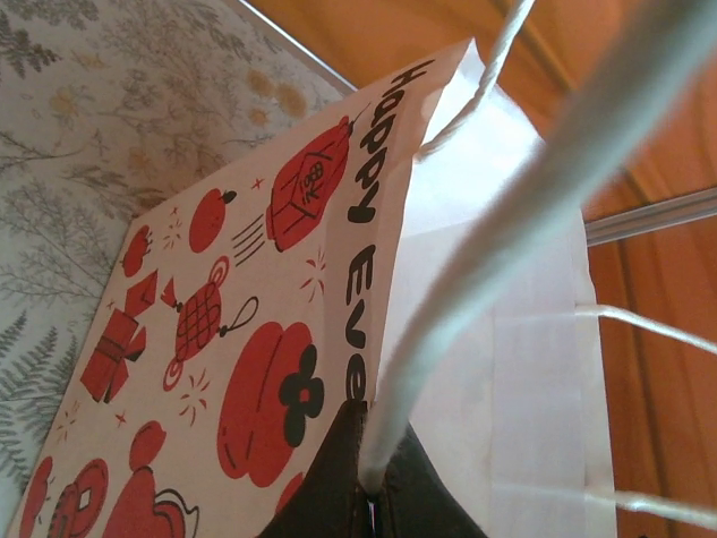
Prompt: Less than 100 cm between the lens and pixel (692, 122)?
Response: Yes

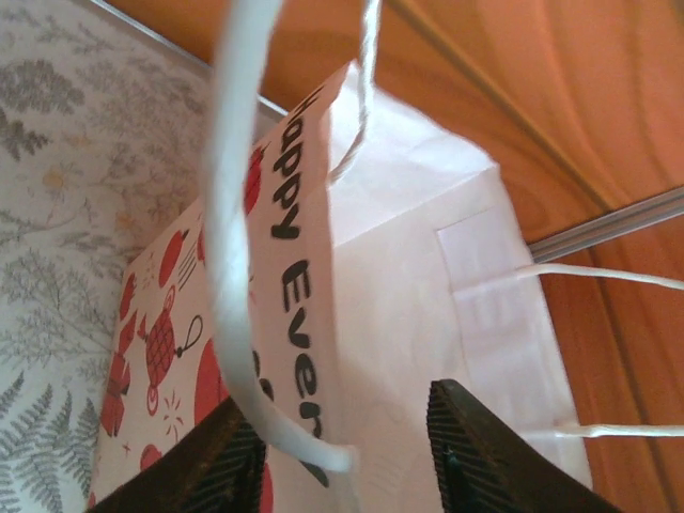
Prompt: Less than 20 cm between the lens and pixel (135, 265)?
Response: No

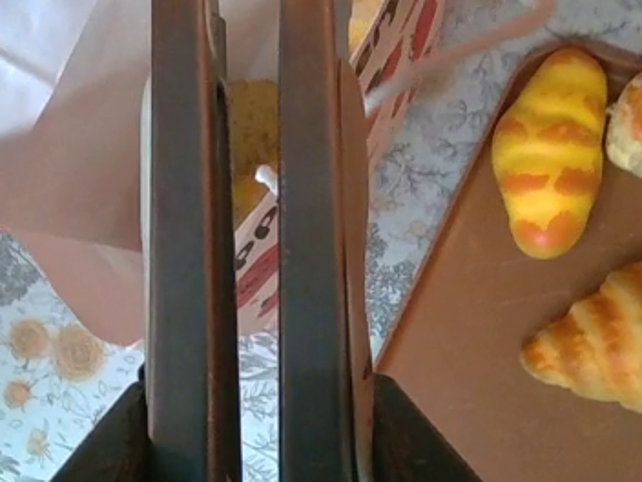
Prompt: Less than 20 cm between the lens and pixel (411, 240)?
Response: No

